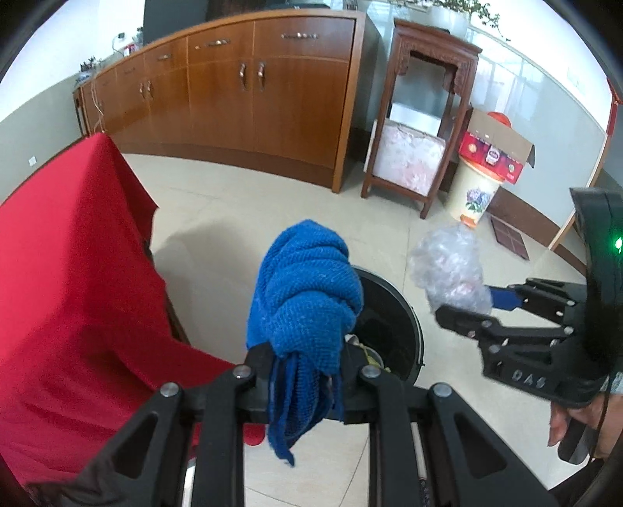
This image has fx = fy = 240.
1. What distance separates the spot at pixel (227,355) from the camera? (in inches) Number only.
20.3
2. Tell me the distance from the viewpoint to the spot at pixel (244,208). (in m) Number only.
0.884
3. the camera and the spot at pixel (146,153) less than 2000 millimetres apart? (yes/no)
Yes
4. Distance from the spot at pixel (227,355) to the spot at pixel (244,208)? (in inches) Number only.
22.5
